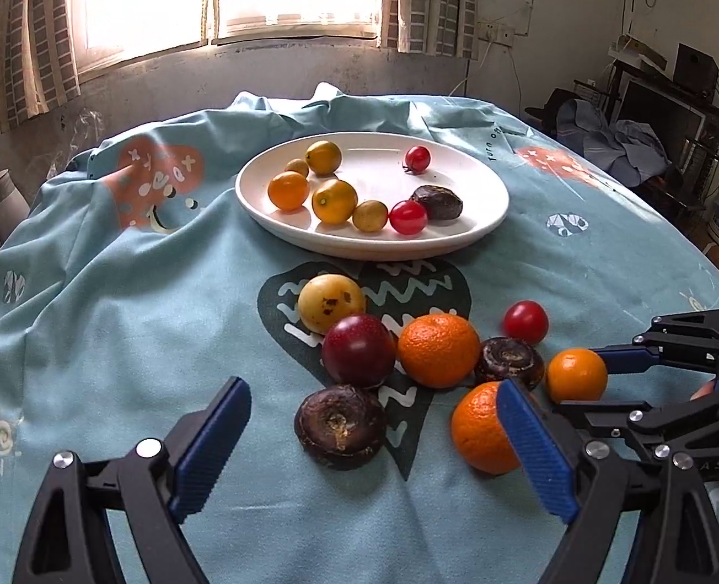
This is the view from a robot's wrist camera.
- Where along the depth axis is the point at (419, 259), counting from the camera? Give it in millimetres. Digits only.
= 240
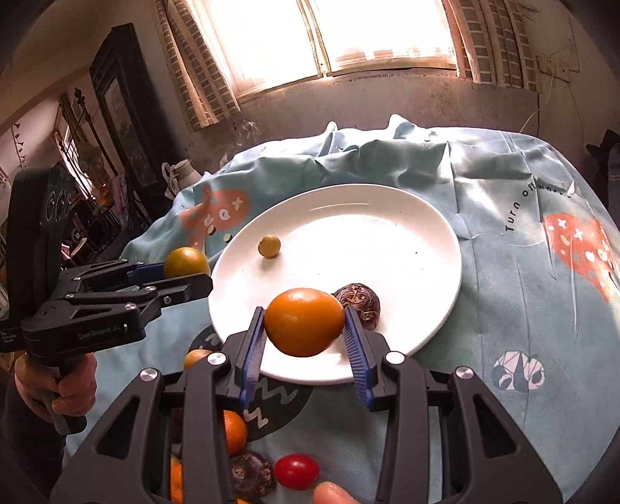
- Where along the depth axis is the point at (243, 183), counting from the camera? Give it in millimetres. Digits only.
= 376
